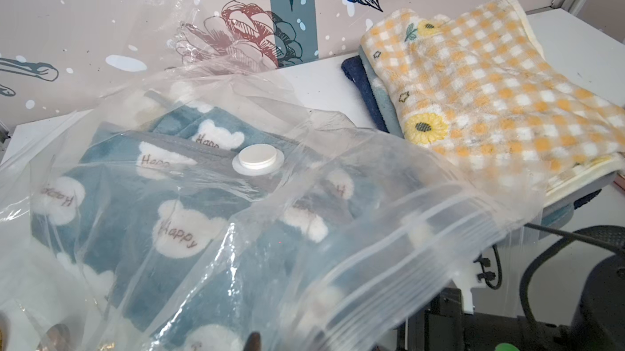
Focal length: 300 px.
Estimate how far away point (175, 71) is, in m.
0.570
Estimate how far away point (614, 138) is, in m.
0.297
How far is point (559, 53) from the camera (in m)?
0.547
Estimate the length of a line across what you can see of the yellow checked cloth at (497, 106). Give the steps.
Actual size ~ 31.3 cm
Edges: (401, 10), (570, 178)
Size in pixels = sqrt((570 - 401)**2 + (178 - 10)**2) = 238 px
